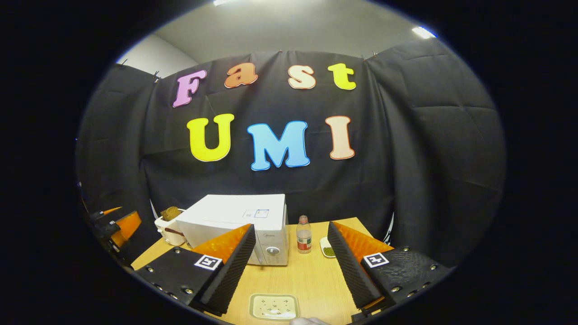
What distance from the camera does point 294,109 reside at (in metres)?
0.80

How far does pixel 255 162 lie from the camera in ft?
2.68

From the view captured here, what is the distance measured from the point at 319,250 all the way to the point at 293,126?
74.3 centimetres

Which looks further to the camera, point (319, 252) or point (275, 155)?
point (275, 155)

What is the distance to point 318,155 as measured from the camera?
0.83m

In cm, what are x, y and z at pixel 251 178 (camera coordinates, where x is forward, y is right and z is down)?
(82.7, -22.2, 8.9)

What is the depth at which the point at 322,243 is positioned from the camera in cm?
55.0

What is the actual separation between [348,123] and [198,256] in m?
0.94

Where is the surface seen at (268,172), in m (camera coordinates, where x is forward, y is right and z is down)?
(0.829, -0.120, 0.046)

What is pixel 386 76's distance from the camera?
2.097 ft

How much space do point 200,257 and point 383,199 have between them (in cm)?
106.6

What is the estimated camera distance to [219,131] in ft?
2.55

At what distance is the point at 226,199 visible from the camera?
23.52 inches

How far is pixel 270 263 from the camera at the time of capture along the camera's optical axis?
0.42m

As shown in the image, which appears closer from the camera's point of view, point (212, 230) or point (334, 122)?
point (212, 230)

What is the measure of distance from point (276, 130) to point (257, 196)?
43.1 centimetres

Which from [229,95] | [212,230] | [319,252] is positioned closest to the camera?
[212,230]
